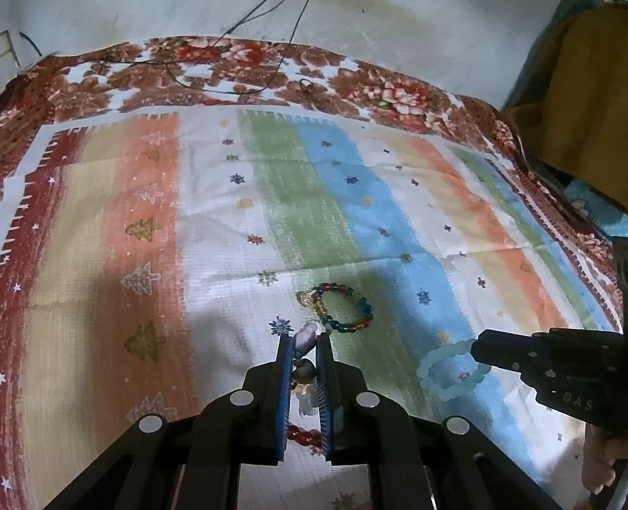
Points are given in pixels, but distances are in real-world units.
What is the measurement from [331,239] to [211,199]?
163 mm

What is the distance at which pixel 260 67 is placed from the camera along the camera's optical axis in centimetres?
71.3

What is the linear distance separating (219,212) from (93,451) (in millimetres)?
299

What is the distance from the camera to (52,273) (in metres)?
0.225

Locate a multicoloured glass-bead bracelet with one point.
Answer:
(346, 310)

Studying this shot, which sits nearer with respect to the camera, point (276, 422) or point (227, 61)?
point (276, 422)

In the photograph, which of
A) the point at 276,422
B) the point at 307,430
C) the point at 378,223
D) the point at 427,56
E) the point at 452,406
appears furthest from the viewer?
the point at 427,56

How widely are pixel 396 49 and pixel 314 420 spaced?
1.186m

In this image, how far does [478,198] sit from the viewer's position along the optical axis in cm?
62.2

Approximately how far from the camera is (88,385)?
0.581 feet

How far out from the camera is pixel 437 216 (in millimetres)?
495

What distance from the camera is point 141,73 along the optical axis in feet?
1.770

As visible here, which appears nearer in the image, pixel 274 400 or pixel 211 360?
pixel 274 400

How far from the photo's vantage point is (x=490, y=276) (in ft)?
1.435

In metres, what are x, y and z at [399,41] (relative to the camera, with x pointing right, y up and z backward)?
(0.330, 0.813, -0.862)

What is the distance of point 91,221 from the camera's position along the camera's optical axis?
11.05 inches

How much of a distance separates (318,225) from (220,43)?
0.762 meters

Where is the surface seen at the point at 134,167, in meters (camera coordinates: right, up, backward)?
(-0.261, 0.133, -0.358)
